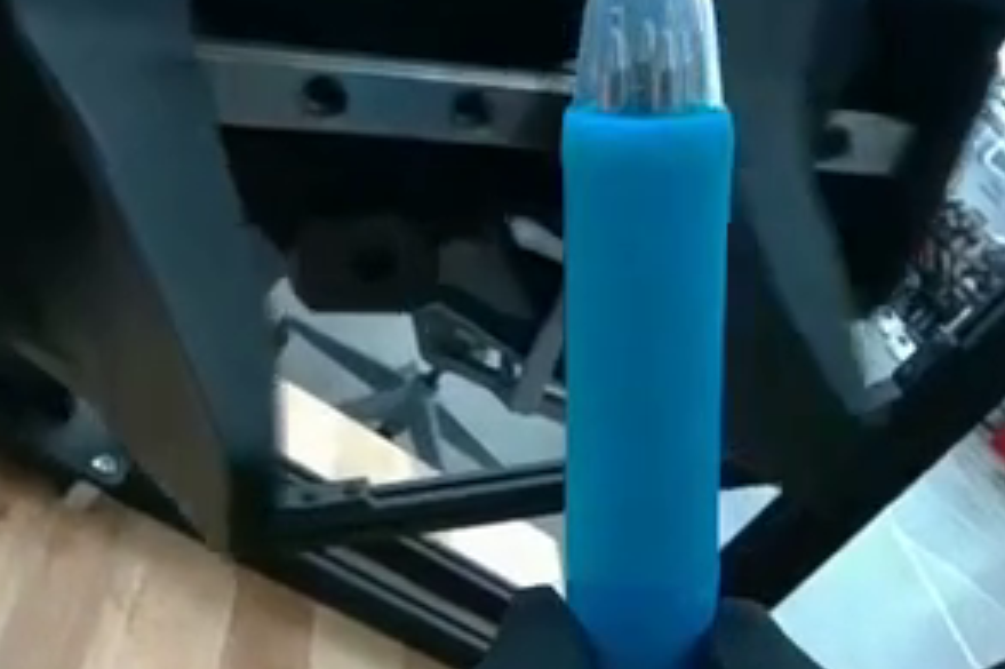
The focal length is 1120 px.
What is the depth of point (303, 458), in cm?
64.4
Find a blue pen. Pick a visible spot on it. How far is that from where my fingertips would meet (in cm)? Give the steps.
Where the fingertips would meet: pixel (673, 660), depth ≈ 11.0 cm
Blue pen: pixel (649, 125), depth ≈ 8.0 cm
Ahead = object depth − fingertip depth = 8.0 − 11.0 = -3.0 cm
Right of the fingertips ≈ -0.4 cm
Down from the fingertips ≈ -4.4 cm
Straight-line distance = √(ahead² + right² + down²) = √((-3.0)² + (-0.4)² + (-4.4)²) = 5.3 cm
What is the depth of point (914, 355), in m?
0.542
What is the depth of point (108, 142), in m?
0.100
